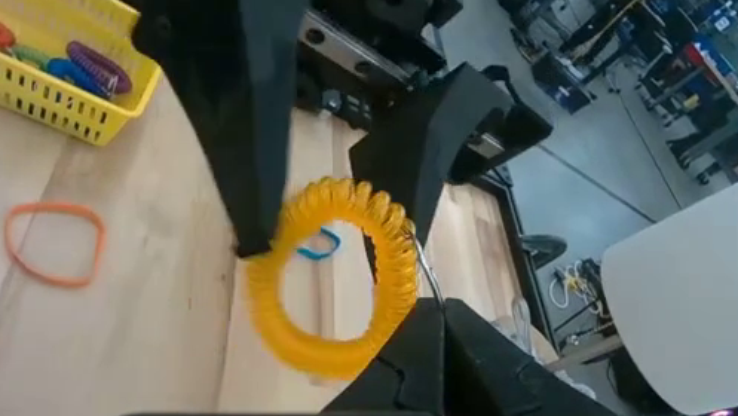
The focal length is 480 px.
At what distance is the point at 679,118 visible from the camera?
4.545m

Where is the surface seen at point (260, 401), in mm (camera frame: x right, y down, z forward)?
(-78, 140, 344)

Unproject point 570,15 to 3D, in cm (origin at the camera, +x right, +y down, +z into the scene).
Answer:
(190.8, -180.7, 448.0)

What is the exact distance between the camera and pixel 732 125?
4.250 meters

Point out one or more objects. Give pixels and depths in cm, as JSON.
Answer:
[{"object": "yellow tray", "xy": [21, 85], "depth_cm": 33.8}]

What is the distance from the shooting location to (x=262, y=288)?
0.391ft

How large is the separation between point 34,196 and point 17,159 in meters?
0.031

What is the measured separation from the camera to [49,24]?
409 mm

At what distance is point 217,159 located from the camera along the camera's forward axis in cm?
12.3

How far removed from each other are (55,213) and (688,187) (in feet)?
17.914

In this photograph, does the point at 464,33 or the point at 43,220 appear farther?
the point at 464,33

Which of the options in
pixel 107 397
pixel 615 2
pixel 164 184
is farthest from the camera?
pixel 615 2

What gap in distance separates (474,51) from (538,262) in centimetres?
319.4

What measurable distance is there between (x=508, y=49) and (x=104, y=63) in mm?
4196

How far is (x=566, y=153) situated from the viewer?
143.14 inches

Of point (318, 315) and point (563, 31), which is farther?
point (563, 31)

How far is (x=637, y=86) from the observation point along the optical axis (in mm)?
4753

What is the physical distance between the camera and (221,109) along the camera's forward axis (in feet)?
0.406
